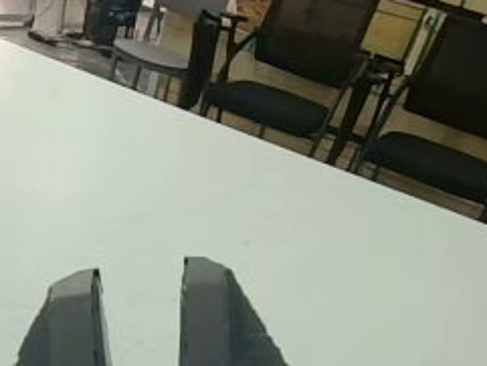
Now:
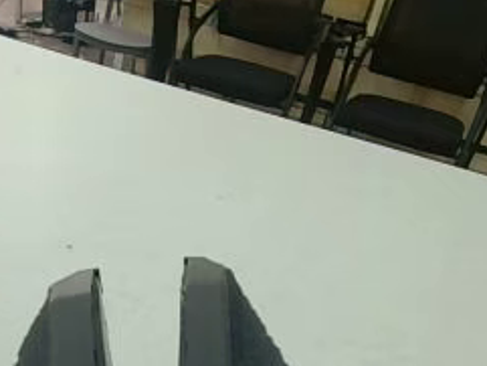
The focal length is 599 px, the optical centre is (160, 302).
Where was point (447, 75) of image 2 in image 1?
[482, 120]
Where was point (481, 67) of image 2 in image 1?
out of view
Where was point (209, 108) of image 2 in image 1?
[239, 143]
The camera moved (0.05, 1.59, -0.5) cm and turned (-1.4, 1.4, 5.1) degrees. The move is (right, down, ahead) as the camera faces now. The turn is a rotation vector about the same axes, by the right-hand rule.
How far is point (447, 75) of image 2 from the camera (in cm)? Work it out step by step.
In image 1: (482, 120)
Lens distortion: small
Corrected for the turn = (482, 120) rotated by (1.4, -1.4, -5.1) degrees = (448, 79)
Disparity in y = 79 - 75 = 4 px, too small to triangulate
Estimated depth ≈ 223.4 cm
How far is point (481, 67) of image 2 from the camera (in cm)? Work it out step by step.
In image 1: out of view, so can't triangulate
Estimated depth ≈ 217.7 cm
